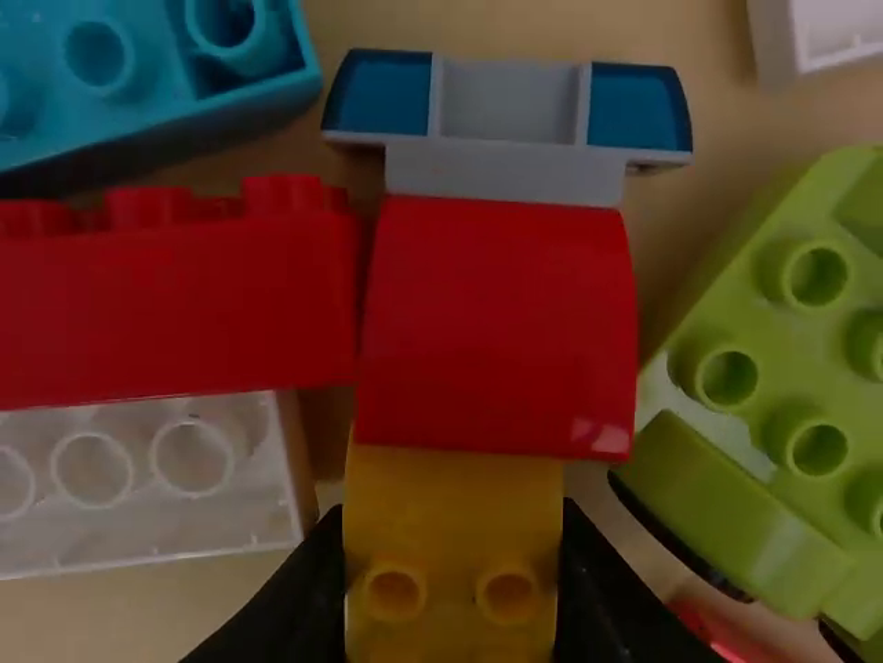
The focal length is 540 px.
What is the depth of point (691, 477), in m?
0.072
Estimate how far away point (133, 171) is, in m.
0.088
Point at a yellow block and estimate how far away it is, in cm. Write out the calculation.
Position in the image: (451, 535)
Edges: (346, 553), (556, 553)
Size in pixels = 556 - 346 = 210 px
Physical size ~ 2.8 cm
Distance from the camera = focal length * physical size / size in pixels = 540 * 2.8 / 210 = 7.2 cm
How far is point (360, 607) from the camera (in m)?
0.073
